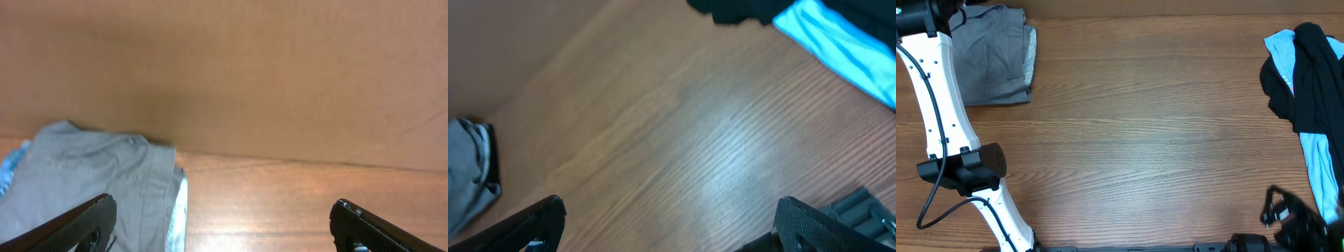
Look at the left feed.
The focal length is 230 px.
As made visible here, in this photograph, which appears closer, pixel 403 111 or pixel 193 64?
pixel 193 64

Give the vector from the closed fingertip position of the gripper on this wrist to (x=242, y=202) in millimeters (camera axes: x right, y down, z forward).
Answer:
(37, 130, 393)

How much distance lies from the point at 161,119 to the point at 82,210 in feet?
1.053

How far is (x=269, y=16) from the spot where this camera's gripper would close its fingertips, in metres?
0.201

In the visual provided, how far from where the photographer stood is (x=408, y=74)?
306mm

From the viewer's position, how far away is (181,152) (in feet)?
1.682

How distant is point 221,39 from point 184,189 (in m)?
0.298

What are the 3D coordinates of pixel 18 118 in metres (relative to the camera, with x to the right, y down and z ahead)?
(-0.348, -0.014, 0.378)

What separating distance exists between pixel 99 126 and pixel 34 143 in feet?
0.311

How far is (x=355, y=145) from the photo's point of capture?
1.651 feet

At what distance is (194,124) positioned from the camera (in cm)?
40.4

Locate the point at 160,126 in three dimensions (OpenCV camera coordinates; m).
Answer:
(-0.116, -0.002, 0.405)

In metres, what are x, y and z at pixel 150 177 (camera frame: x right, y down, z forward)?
(-0.131, 0.089, 0.396)

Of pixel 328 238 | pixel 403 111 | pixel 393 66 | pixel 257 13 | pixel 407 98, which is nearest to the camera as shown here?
pixel 257 13

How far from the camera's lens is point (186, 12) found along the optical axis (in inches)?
8.69

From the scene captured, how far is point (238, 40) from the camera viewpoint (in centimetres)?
25.1

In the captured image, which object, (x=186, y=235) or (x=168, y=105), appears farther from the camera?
(x=186, y=235)

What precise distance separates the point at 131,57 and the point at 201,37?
0.089 meters

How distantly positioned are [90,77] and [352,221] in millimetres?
323

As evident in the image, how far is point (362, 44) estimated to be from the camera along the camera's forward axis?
26.0 cm

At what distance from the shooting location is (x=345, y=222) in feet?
0.277

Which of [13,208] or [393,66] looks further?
[13,208]

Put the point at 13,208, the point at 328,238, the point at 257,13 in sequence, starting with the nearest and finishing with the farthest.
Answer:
the point at 257,13, the point at 13,208, the point at 328,238

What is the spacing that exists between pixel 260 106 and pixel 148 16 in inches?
8.11

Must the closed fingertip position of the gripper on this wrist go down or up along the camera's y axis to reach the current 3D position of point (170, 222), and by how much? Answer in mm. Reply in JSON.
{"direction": "down", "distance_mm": 137}

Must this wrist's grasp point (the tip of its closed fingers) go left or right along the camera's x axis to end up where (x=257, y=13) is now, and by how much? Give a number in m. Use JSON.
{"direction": "right", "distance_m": 0.033}

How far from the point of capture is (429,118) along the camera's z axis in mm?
410
